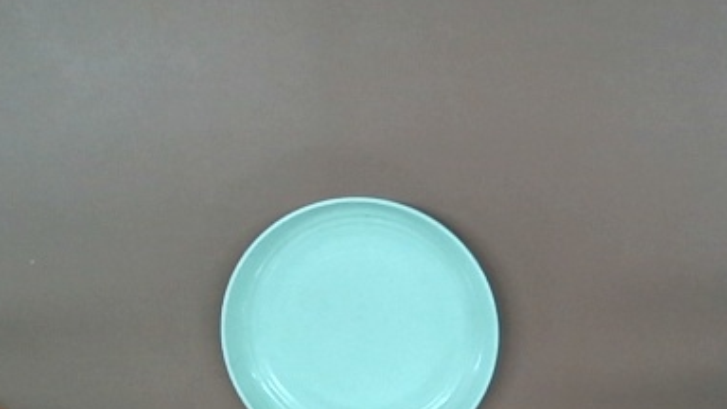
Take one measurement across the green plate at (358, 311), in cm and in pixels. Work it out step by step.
Real size ≈ 19.8 cm
Edge pixels: (222, 332), (496, 332)
Size in the image = 496 - 222 = 274 px
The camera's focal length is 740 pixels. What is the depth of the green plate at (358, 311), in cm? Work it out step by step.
Distance from the camera = focal length · real size / size in the image = 740 · 19.8 / 274 = 53.5 cm
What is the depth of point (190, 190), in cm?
53.1
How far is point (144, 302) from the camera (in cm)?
54.9
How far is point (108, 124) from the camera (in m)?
0.523
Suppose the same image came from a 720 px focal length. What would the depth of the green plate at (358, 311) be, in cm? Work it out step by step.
Distance from the camera = focal length · real size / size in the image = 720 · 19.8 / 274 = 52.0 cm
